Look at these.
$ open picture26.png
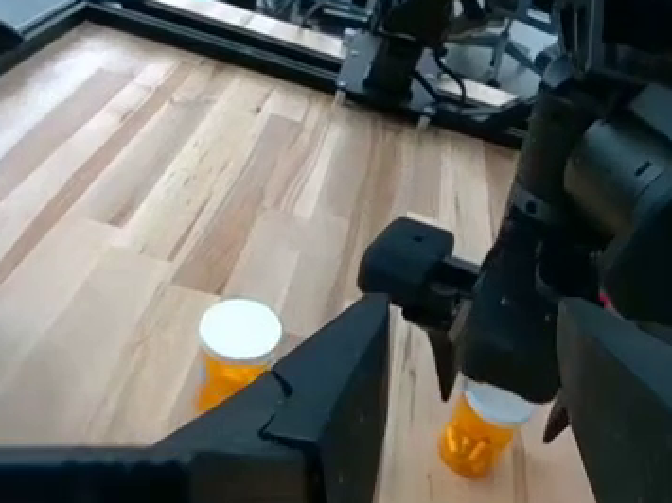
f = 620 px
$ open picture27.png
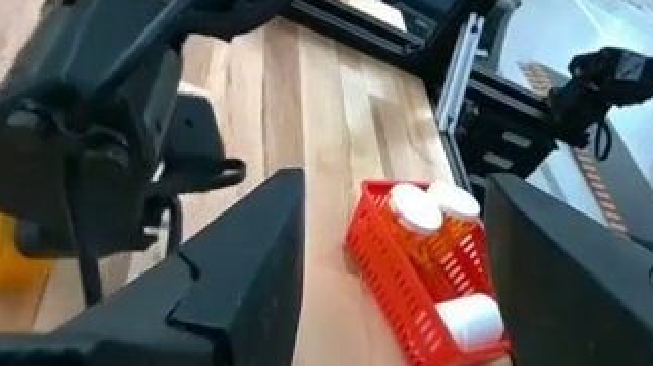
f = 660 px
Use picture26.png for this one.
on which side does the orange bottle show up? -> right
